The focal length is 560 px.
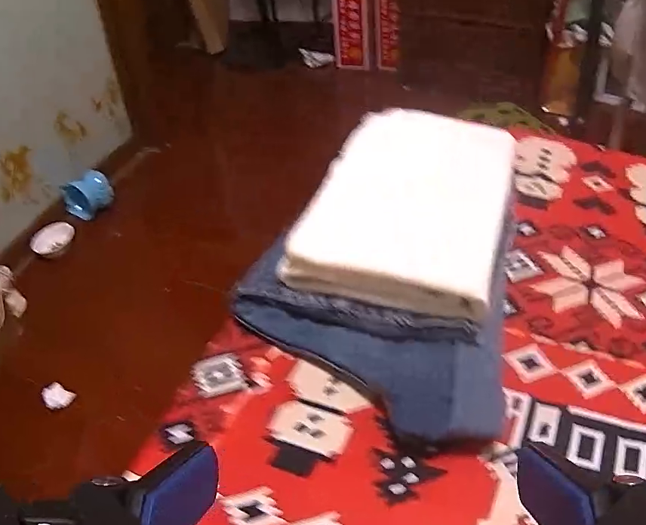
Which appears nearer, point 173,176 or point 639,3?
point 639,3

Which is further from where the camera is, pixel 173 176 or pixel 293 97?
pixel 293 97

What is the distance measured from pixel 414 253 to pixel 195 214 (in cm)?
115.3

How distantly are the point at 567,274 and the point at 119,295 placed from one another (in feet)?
3.435

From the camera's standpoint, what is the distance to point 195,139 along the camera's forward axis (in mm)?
1786

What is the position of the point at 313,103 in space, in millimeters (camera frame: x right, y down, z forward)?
(-38, -550, 1895)

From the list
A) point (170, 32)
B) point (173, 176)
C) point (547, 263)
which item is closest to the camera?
point (547, 263)

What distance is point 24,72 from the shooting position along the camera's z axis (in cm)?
126.0

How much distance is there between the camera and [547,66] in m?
1.572

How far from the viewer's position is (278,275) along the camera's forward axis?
15.92 inches

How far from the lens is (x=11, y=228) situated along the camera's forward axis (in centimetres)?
134.8

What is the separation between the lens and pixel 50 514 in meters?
0.081

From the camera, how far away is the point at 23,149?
1323mm

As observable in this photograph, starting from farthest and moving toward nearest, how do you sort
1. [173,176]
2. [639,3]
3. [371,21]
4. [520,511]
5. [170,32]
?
[170,32] → [371,21] → [173,176] → [639,3] → [520,511]

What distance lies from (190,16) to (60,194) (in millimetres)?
1319

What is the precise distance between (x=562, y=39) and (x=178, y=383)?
1.437 m

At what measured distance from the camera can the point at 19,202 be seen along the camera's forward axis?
1.356m

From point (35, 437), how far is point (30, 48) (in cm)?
96.3

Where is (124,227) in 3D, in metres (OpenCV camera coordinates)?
(-0.534, -0.101, 1.446)

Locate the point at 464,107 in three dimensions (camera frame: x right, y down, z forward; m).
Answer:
(0.457, -0.519, 1.770)

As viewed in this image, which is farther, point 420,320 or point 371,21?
point 371,21

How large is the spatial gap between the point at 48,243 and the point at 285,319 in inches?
47.21

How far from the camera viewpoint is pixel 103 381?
105.0 centimetres
